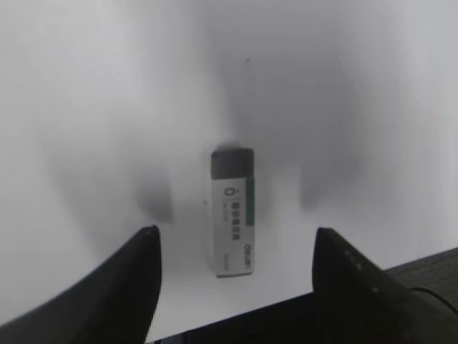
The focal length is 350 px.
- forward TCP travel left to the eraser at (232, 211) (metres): 0.016
